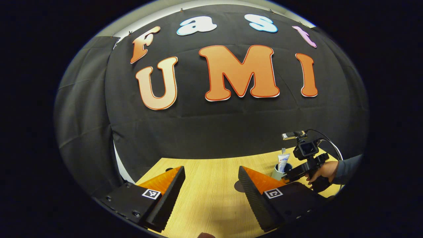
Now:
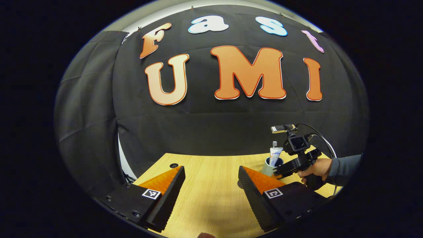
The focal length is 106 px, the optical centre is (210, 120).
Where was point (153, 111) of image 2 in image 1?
[146, 116]
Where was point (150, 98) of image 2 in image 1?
[142, 103]
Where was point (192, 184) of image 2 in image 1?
[190, 186]
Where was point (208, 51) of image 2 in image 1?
[196, 52]
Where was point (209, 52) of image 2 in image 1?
[197, 53]
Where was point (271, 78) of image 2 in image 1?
[263, 76]
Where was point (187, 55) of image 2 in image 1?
[175, 58]
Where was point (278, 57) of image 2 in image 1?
[268, 54]
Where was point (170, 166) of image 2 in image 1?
[166, 170]
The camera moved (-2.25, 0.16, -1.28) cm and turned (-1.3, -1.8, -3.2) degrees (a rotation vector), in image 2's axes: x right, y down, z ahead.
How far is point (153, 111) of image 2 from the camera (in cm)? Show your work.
In image 1: (146, 116)
Lens distortion: too large to triangulate
Depth ≈ 60.0 cm
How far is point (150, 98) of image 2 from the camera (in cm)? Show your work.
In image 1: (142, 103)
Lens distortion: too large to triangulate
Depth ≈ 57.5 cm
